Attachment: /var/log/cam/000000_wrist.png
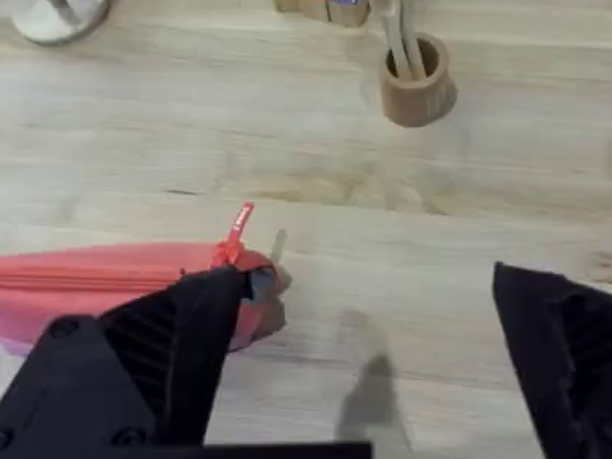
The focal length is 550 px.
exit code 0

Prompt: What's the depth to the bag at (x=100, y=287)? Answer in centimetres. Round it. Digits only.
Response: 39

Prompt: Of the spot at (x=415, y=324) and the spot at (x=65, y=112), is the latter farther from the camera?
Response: Yes.

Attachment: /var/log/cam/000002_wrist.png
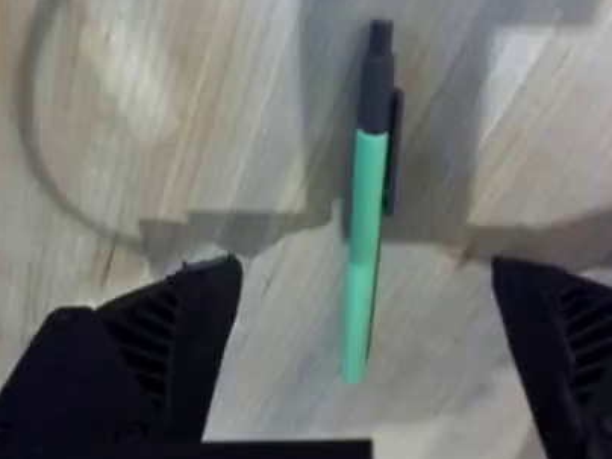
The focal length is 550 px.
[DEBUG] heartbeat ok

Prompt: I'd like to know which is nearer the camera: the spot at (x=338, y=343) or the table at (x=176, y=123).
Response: table at (x=176, y=123)

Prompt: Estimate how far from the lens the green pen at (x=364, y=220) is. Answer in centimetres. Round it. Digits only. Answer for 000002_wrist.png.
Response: 19

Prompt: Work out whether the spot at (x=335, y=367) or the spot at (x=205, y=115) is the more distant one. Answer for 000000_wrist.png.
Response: spot at (x=205, y=115)

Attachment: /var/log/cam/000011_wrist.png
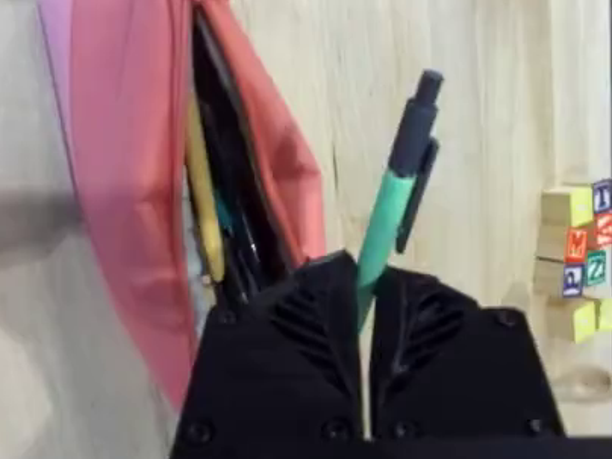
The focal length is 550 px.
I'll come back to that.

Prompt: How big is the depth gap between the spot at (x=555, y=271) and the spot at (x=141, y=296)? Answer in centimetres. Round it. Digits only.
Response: 19

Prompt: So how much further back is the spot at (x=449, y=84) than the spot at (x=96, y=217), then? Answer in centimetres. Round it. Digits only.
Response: 13

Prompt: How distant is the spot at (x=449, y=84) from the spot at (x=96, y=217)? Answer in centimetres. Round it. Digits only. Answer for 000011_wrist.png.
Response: 26

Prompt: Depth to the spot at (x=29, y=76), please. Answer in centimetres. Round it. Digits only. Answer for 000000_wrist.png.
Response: 59

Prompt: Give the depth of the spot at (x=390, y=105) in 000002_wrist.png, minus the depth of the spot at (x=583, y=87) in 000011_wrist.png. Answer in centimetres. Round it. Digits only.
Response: -31

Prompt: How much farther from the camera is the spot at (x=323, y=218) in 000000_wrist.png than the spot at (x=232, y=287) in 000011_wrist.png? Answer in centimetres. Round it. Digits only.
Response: 17

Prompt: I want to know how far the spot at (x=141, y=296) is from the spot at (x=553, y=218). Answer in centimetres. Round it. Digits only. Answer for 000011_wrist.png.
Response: 35

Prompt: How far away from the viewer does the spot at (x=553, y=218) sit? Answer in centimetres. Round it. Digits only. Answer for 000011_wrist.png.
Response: 46

